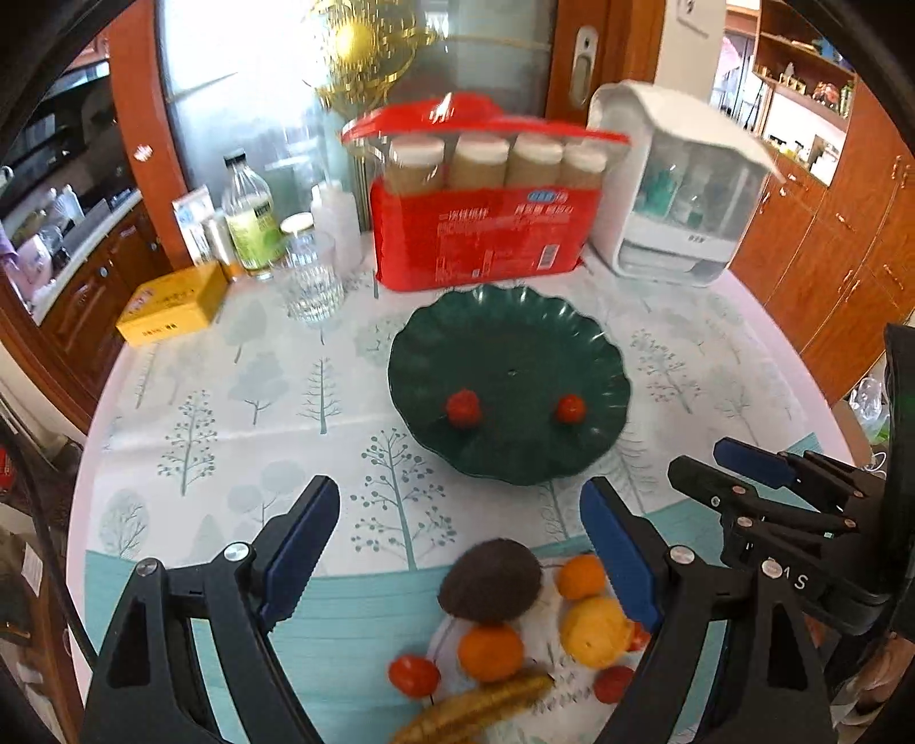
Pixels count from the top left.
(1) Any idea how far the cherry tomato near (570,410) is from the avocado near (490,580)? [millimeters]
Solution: 171
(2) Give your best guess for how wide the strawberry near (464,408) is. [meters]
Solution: 0.030
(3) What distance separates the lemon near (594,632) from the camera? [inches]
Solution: 7.0
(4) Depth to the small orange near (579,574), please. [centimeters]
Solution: 21.4
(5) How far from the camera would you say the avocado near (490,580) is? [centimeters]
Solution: 19.5
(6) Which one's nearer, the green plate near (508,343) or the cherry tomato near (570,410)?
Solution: cherry tomato
